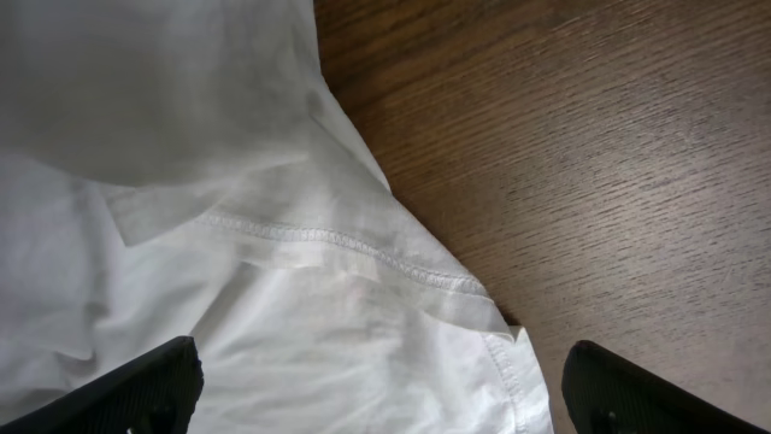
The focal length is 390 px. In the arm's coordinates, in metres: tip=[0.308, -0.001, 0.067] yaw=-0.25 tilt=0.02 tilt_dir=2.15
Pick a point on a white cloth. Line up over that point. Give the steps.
White cloth: at (210, 224)
Where the gripper would land: (386, 226)
Gap right in the picture ≈ -0.075 m
Gap up in the picture ≈ 0.000 m
Picture right, in the arm's axes = (cos(yaw), sin(yaw)) = (cos(-0.25), sin(-0.25)) = (0.969, -0.247)
Picture up, in the arm's axes = (-sin(yaw), cos(yaw)) = (0.247, 0.969)
Move = gap right × picture right + gap up × picture up = -0.075 × (0.969, -0.247) + 0.000 × (0.247, 0.969) = (-0.073, 0.019) m
Goal = tip + move = (0.308, -0.001) + (-0.073, 0.019) = (0.235, 0.018) m
Distance to move = √((-0.073)² + 0.019²) = 0.075 m
Lined up before the move (within 0.02 m)? 0.075 ≥ 0.02, so no
